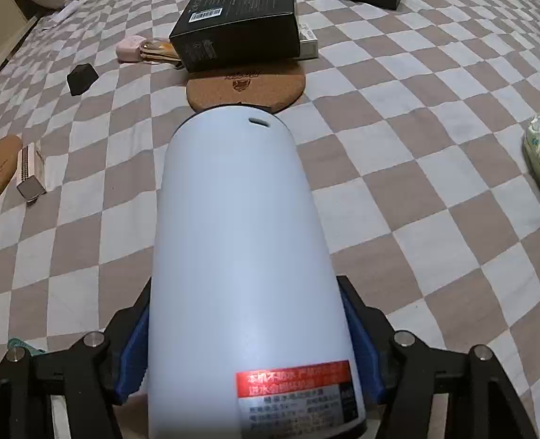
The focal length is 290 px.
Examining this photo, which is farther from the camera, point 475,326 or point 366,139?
point 366,139

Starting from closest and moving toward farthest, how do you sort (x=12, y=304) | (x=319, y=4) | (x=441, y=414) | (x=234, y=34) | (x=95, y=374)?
(x=95, y=374) → (x=441, y=414) → (x=12, y=304) → (x=234, y=34) → (x=319, y=4)

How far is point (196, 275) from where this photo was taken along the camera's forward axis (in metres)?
0.09

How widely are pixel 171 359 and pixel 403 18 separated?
36.3cm

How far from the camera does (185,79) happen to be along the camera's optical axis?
225mm

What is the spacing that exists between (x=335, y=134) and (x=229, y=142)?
0.09m

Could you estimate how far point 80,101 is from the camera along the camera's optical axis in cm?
22.8

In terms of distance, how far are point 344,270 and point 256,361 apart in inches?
2.94

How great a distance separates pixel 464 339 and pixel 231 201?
0.407 ft

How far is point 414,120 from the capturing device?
17.4cm

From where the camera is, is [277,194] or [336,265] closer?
[277,194]

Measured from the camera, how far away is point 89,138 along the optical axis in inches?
7.83

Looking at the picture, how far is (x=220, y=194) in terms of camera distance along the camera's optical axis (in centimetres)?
10.0

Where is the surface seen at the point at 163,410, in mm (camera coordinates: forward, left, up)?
(66, 29, -55)

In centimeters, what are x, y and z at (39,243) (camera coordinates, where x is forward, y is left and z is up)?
(15.0, 15.5, -1.8)

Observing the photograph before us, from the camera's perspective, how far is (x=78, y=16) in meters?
0.38

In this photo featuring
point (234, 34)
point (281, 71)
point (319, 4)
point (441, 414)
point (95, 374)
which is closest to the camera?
point (95, 374)

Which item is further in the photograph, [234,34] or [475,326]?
[234,34]

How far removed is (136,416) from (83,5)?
0.74 meters

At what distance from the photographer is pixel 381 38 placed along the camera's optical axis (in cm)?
22.8

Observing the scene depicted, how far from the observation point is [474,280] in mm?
119

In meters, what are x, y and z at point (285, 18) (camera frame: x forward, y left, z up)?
(0.171, -0.014, 0.142)

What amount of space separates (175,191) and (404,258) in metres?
0.11
